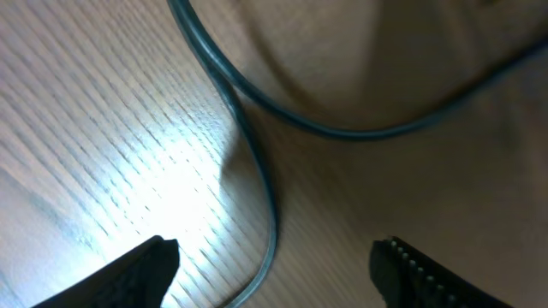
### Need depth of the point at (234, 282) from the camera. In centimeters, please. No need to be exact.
about 14 cm

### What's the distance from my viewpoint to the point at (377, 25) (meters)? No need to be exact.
about 0.11 m

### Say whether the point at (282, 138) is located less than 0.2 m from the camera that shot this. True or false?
true

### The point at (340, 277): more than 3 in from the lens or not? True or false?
true

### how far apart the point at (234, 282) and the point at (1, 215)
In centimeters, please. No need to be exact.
about 12 cm

